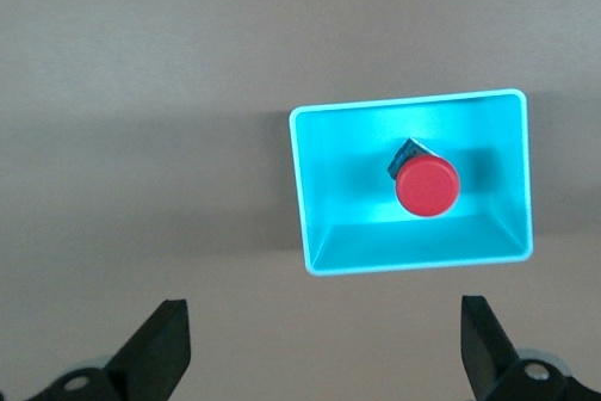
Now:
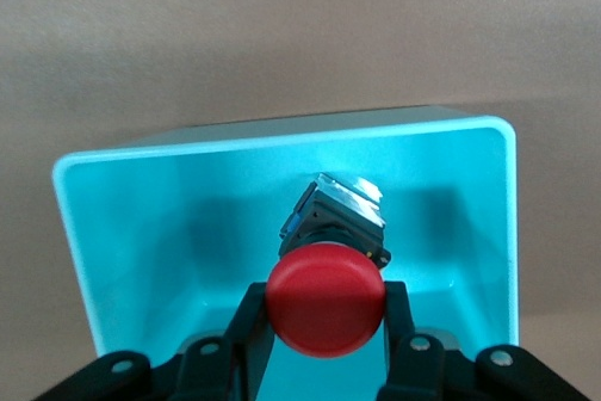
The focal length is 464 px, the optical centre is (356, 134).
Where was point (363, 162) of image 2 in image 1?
[434, 132]
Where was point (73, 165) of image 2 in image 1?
[300, 113]
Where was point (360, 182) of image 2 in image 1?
[432, 144]
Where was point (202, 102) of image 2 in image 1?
[339, 92]
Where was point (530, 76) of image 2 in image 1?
[535, 78]
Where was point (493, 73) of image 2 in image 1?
[513, 76]
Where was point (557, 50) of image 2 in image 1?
[551, 63]
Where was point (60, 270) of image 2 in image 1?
[241, 198]
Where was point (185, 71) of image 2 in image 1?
[330, 73]
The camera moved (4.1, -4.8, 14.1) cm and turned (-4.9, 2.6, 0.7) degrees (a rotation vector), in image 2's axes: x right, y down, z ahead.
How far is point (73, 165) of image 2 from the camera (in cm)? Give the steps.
In image 1: (300, 113)
Lens distortion: small
Corrected for the turn = (300, 113) rotated by (4.9, -2.6, -0.7) degrees = (277, 74)
Disparity in x = 277 - 73 = 204 px
Pixels from centre = 277 - 356 = -79 px
Depth = (focal length · move right - pixels from centre · move ahead) / disparity = (464 · 4.1 - (-79) · 14.1) / 204 = (1902.4 - (-1113.9)) / 204 = 3016.3 / 204 = 14.8 cm
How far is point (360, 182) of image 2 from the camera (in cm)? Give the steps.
In image 1: (432, 144)
Lens distortion: small
Corrected for the turn = (432, 144) rotated by (4.9, -2.6, -0.7) degrees = (411, 104)
Disparity in y = 104 - 182 = -78 px
Pixels from centre = 104 - 134 = -30 px
Depth = (focal length · move down - pixels from centre · move ahead) / disparity = (464 · (-4.8) - (-30) · 14.1) / (-78) = (-2227.2 - (-423)) / (-78) = -1804.2 / (-78) = 23.1 cm
